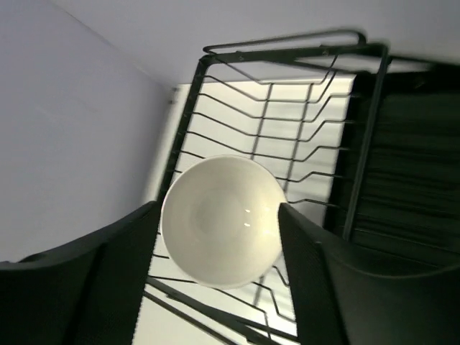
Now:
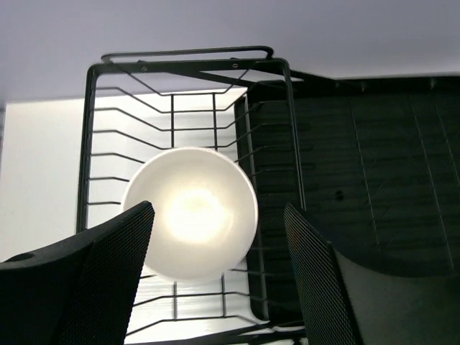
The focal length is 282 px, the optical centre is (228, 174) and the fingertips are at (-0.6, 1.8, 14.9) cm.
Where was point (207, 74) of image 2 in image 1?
[299, 62]
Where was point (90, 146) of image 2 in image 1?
[185, 125]
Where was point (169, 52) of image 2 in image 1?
[265, 41]
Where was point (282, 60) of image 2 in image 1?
[379, 44]
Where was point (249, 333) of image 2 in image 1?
[254, 329]
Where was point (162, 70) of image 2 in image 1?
[258, 59]
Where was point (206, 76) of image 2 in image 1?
[300, 64]
